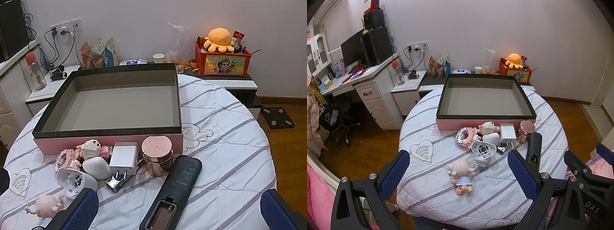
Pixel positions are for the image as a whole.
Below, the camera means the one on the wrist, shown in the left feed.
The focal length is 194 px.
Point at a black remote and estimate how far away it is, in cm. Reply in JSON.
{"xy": [172, 198], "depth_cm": 24.8}
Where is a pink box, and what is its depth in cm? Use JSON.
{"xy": [119, 137], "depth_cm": 28.7}
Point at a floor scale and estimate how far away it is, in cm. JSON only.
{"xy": [278, 117], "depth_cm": 141.5}
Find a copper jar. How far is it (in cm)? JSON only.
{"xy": [157, 155], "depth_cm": 25.9}
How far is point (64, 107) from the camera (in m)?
0.386
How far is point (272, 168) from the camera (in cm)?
29.9
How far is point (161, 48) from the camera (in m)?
1.155
